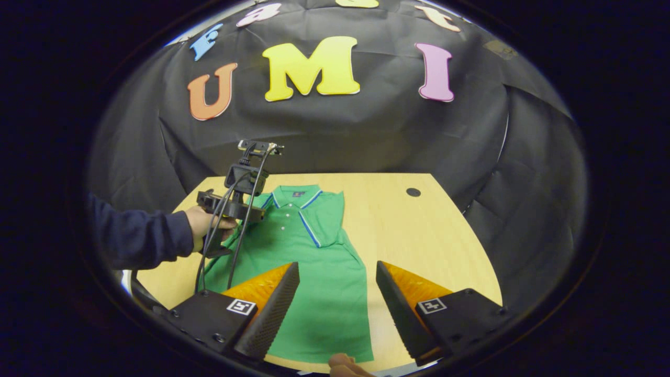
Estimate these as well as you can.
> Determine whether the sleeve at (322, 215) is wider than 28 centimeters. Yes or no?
No
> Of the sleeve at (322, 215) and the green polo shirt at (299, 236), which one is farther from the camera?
sleeve
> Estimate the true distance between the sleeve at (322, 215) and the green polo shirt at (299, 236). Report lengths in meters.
0.10
